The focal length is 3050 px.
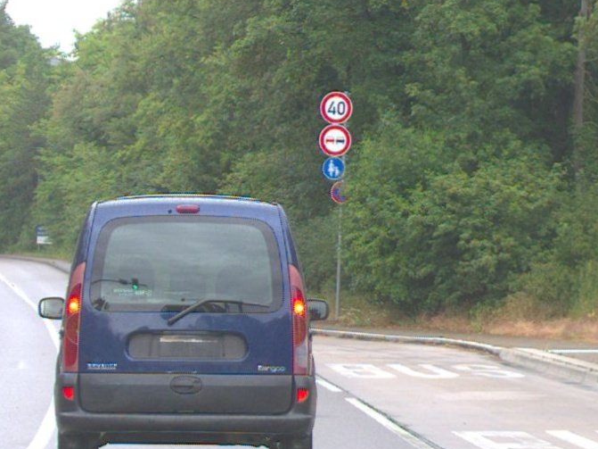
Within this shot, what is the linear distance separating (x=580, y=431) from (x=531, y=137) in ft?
99.8

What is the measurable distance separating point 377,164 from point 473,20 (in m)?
4.03

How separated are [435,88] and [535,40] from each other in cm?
341

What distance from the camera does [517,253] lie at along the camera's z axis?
5282cm

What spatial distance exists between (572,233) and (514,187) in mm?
1329

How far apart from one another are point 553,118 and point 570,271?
4843mm

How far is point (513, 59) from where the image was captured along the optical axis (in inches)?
2211

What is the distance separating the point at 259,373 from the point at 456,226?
36.7 metres

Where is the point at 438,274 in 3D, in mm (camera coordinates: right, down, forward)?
(2520, 906, 55372)

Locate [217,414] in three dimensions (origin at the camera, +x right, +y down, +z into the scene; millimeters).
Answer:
(-480, 1115, 18072)

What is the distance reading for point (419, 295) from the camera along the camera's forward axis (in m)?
55.3

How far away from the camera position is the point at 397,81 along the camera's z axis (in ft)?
193

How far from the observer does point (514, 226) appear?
53709mm

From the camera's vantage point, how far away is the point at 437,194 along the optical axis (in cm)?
5515

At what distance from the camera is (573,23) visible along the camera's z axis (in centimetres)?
5740

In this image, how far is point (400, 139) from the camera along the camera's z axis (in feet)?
183

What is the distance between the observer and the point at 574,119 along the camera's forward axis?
195 feet

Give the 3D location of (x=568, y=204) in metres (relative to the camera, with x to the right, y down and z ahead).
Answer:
(4.75, -0.35, 53.89)
